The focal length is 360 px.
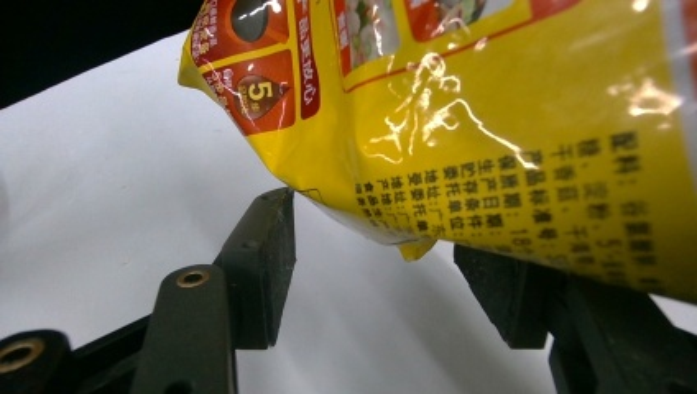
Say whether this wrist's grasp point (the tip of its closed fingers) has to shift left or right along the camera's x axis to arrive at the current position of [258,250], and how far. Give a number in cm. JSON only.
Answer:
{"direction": "left", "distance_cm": 2.7}

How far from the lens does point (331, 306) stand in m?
0.155

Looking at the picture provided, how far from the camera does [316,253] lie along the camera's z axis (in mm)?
173

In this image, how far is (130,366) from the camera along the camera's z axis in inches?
2.40

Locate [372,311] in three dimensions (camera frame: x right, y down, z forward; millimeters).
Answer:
(10, 48, 150)

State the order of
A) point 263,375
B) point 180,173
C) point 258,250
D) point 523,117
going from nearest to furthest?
point 523,117, point 258,250, point 263,375, point 180,173

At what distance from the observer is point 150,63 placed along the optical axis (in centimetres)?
32.5

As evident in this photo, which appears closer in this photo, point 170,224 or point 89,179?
point 170,224

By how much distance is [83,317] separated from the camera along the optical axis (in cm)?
17.0

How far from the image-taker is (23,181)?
9.62 inches

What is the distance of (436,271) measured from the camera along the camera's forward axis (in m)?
0.157

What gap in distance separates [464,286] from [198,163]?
0.573ft

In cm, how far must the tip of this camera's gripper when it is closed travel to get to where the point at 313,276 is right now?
6.5

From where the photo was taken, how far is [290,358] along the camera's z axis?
0.143 m

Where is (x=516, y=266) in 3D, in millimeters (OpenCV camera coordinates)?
(35, 15, 73)

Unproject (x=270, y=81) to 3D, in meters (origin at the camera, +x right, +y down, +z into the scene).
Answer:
(-0.018, -0.027, 0.083)

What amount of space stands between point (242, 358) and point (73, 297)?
0.332 ft

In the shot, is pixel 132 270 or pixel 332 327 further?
pixel 132 270

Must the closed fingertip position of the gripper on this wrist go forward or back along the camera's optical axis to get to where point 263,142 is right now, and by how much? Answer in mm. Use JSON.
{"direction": "back", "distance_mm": 27}

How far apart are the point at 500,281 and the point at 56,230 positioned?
0.799 feet

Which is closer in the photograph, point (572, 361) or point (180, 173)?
point (572, 361)

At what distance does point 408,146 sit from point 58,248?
227mm

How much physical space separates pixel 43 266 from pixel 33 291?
0.049ft

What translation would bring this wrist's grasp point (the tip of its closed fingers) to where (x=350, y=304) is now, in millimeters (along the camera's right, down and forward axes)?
(-7, 40, 41)

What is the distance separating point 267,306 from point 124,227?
6.67 inches

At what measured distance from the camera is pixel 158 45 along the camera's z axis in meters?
0.348

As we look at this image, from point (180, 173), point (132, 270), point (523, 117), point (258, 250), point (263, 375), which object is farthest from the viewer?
point (180, 173)
